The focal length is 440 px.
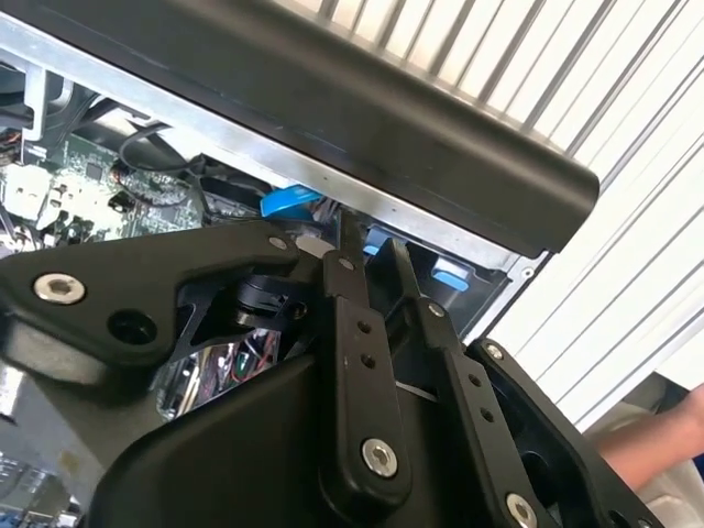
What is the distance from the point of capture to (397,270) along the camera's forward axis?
0.146 m

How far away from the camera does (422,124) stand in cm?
15.1

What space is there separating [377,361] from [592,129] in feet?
0.966

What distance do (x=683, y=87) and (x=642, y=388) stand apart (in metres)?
0.533

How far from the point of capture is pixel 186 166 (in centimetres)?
31.8

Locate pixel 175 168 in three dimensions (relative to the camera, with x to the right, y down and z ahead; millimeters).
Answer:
(-130, -69, 322)

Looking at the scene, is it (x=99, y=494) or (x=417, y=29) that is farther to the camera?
(x=417, y=29)

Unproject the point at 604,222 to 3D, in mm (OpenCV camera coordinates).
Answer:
(199, -31, 339)

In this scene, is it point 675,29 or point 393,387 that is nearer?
point 393,387

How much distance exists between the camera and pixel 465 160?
156mm

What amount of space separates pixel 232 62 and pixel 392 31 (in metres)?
0.170

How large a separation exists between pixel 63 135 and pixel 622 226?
1.220ft

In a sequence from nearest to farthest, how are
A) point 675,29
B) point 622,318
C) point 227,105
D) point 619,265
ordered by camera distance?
point 227,105
point 675,29
point 619,265
point 622,318

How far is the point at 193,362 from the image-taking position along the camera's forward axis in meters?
0.407

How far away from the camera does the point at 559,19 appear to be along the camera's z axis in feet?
0.885

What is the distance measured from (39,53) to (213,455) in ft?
0.492

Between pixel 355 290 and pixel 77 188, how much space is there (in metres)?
0.307

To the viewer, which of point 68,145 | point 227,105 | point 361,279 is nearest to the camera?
point 361,279

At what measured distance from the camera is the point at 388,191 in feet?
0.531

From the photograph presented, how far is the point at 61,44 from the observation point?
0.460 feet

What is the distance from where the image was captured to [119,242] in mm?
84

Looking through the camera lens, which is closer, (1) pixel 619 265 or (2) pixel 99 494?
(2) pixel 99 494

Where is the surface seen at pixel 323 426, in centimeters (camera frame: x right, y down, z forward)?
(-0.4, 2.7, 7.2)
